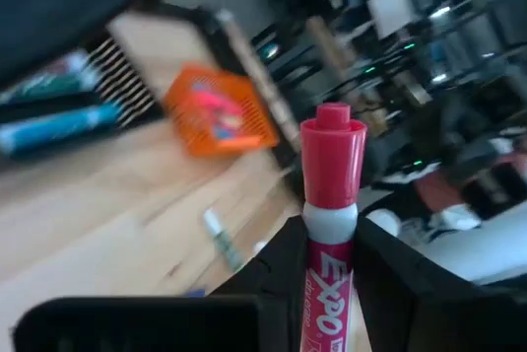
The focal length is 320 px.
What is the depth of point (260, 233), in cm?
45.7
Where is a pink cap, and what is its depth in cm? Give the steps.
Location: (333, 134)
Edges: (333, 103), (333, 208)
Size in the image = 208 − 103 = 105 px
True size ≈ 2.9 cm
Depth = focal length × true size / size in the image = 320 × 2.9 / 105 = 8.8 cm
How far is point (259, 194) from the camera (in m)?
0.50
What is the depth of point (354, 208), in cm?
9.4
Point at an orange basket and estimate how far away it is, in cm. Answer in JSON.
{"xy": [226, 84], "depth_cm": 46.5}
